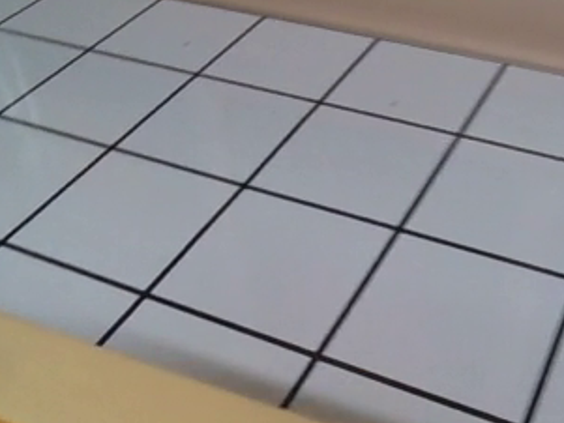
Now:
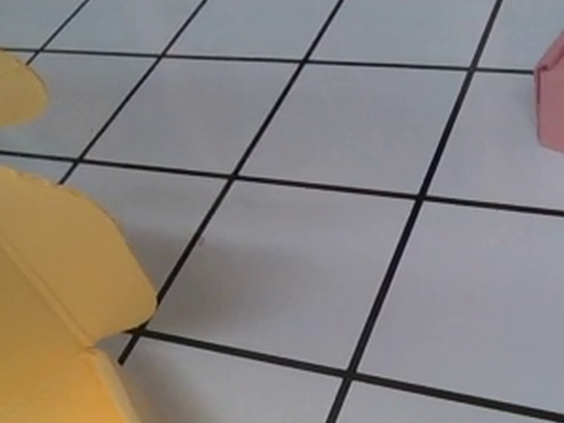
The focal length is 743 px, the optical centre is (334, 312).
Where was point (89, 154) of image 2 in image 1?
[156, 288]
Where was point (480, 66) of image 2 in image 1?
out of view
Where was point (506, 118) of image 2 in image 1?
out of view
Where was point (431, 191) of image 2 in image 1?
out of view
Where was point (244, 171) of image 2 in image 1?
[328, 350]
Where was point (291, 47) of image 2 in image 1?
[385, 209]
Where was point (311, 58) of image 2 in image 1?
[407, 228]
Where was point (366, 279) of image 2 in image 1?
out of view
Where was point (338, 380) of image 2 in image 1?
out of view
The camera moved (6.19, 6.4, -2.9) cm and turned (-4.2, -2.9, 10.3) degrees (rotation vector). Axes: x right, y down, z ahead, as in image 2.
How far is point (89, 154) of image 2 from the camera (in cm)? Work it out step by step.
Same point in image 1: (156, 288)
Lens distortion: small
With the camera's turn undone = (156, 288) rotated by (4.2, 2.9, -10.3) degrees = (188, 263)
Parallax in y = 263 − 154 = 109 px
Pixels from centre = 263 − 312 = -49 px
Depth = (focal length × move down − pixels from centre × move ahead) ÷ parallax = (743 × 6.4 − (-49) × (-2.9)) ÷ 109 = (4755.2 − 142.1) ÷ 109 = 4613.1 ÷ 109 = 42.3 cm
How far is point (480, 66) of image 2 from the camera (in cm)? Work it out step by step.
Same point in image 1: out of view, so can't triangulate
Depth ≈ 39.7 cm
